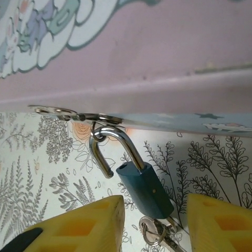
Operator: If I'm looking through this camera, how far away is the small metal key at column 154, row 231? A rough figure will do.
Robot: It's 11 cm away.
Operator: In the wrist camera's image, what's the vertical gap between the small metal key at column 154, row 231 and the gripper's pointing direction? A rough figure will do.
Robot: The small metal key at column 154, row 231 is 3 cm down.
